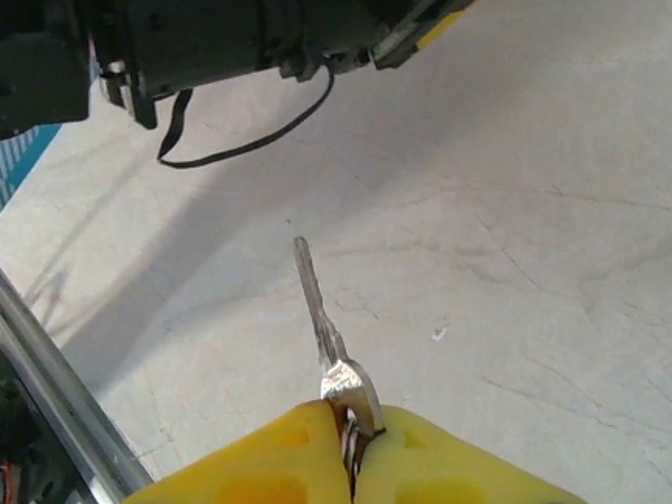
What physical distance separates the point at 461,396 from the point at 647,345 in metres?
0.084

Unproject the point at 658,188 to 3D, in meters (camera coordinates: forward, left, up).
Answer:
(0.276, -0.148, 0.029)

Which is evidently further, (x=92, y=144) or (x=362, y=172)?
(x=92, y=144)

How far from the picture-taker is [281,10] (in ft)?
0.746

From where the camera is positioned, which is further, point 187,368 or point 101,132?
point 101,132

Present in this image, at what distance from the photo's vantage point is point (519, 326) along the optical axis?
28.7 centimetres

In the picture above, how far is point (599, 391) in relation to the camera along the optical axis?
25.7 centimetres

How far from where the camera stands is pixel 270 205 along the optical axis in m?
0.415

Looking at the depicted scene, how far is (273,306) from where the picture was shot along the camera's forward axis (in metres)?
0.376

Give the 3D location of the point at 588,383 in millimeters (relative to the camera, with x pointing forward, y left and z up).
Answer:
(261, -107, -56)

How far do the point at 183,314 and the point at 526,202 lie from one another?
0.238m

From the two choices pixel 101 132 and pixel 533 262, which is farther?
pixel 101 132

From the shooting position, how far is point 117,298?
466 millimetres

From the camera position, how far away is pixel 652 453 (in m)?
0.238

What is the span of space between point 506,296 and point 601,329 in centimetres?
4.6

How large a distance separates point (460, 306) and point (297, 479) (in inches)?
9.63

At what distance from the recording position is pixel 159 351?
41.6 centimetres
